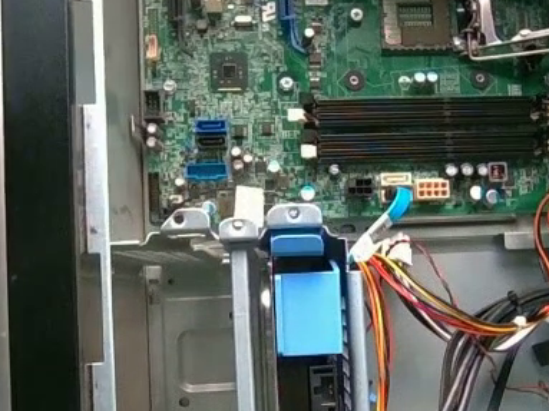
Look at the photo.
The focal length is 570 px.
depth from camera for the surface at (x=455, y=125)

331 mm.

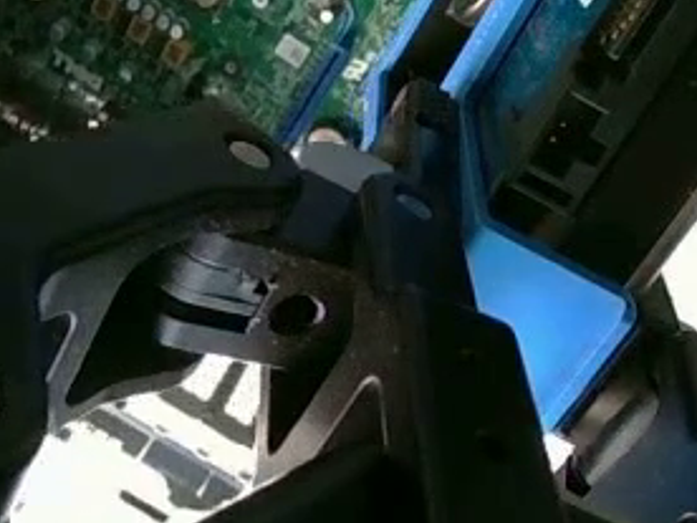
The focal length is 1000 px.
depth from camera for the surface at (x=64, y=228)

89 mm.

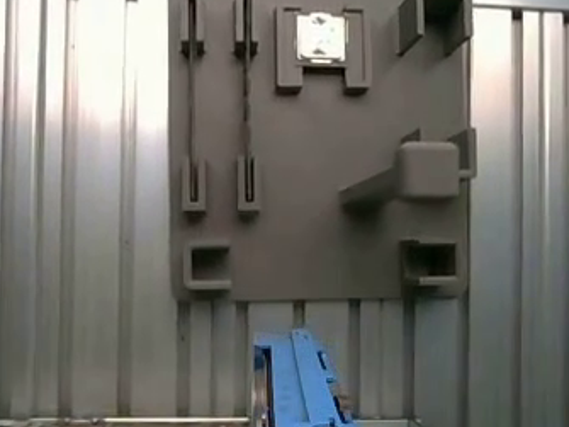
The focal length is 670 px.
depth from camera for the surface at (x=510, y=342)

485 mm.

